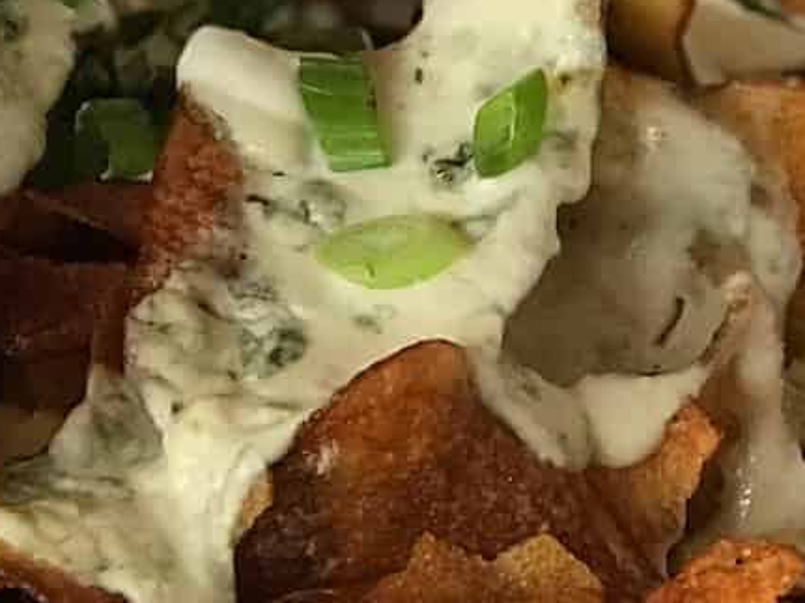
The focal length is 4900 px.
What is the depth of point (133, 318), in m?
0.487
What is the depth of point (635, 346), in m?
0.501
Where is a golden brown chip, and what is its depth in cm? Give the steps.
Pixel: (456, 486)
Edges: (277, 491), (697, 482)
Span in pixels = sqrt((697 - 277)**2 + (491 - 482)**2) = 420 px
True span ~ 4.1 cm
Depth = focal length * true span / span in pixels = 4900 * 4.1 / 420 = 47.8 cm
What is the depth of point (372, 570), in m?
0.474
